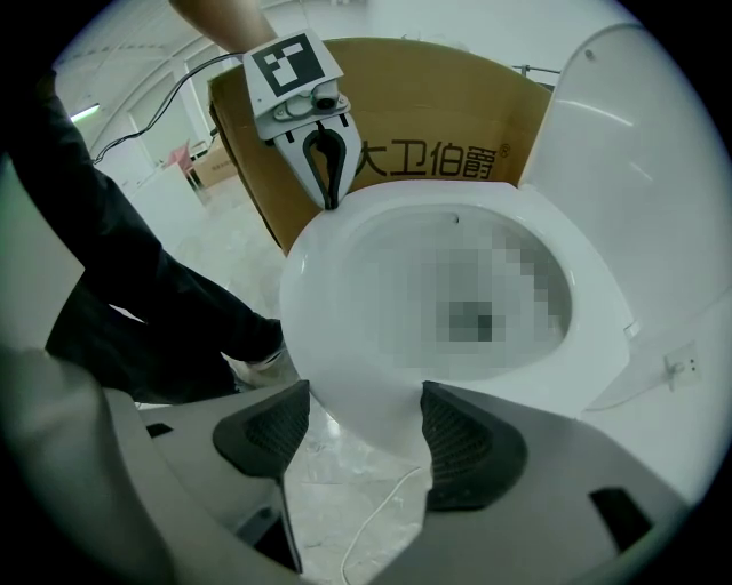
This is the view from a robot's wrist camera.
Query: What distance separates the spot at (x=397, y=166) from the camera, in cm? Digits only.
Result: 30.5
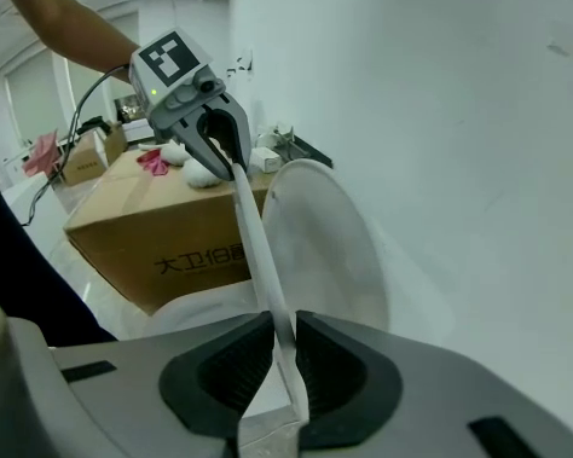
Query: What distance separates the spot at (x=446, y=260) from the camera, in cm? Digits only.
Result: 26.3
